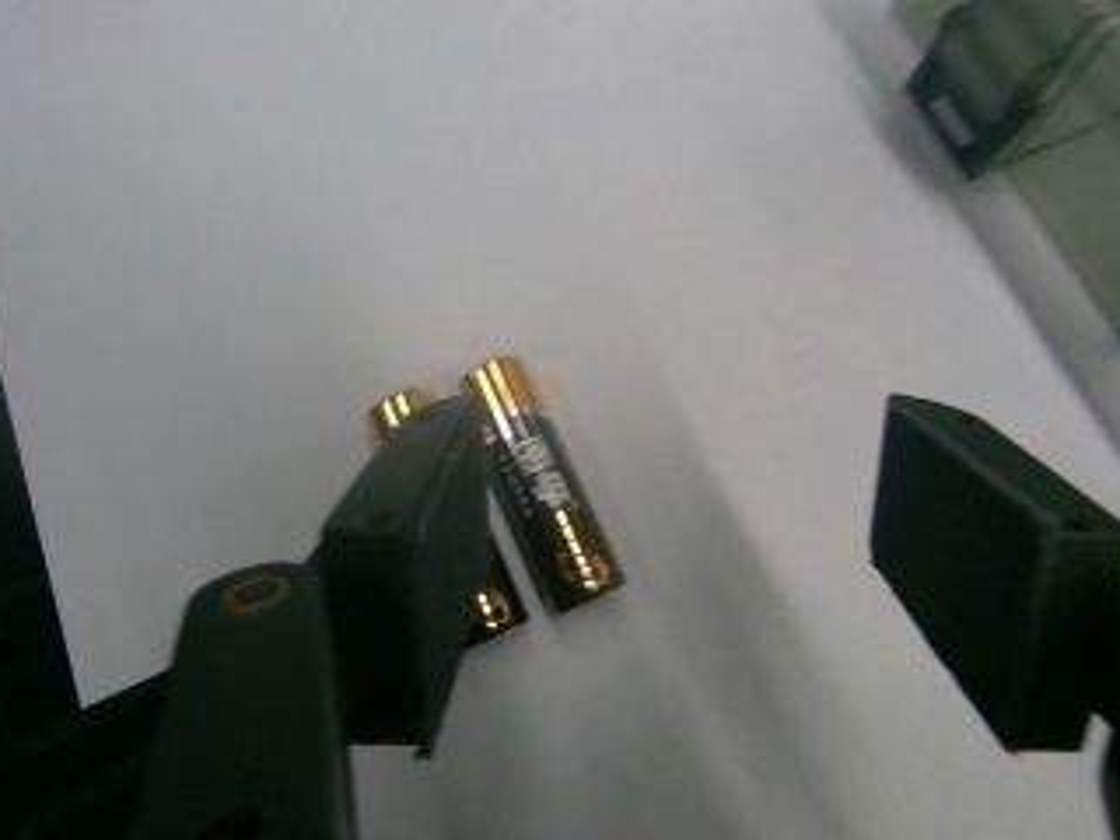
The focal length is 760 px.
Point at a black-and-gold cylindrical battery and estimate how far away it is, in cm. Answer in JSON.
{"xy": [547, 512], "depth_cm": 14.1}
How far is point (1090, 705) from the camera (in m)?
0.070
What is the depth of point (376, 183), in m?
0.172
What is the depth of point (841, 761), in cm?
13.9
